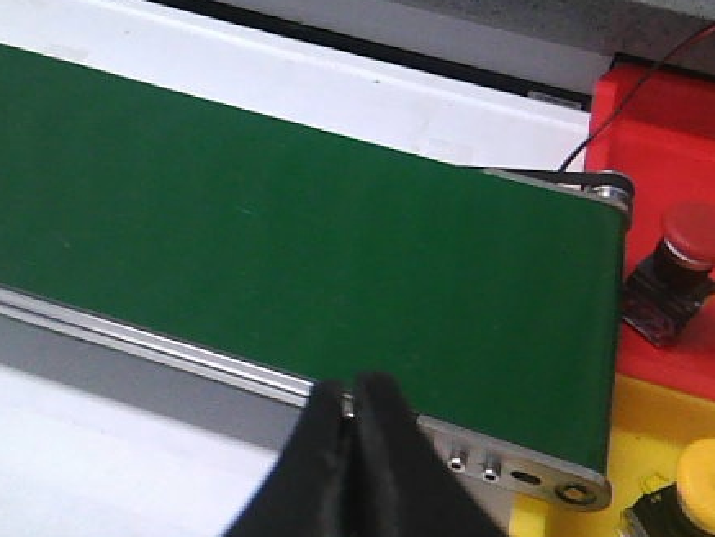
What's the camera's distance to point column 187, row 516, in centimetres? -> about 36.5 centimetres
Is point column 499, row 7 further away from the camera than point column 406, row 365? -> yes
I'd like the distance from the camera to point column 514, row 107. Give it in centimetres. -> about 56.4 centimetres
Which one is closer to the lens, point column 205, row 27 or point column 460, row 275, in this image? -> point column 460, row 275
How far is point column 305, row 518 from where the picture was taken, in centimetres? -> about 7.9 centimetres
Please compute the straight-line distance between point column 187, row 516 and point column 305, row 518. Give it in centimetres. -> about 30.7 centimetres
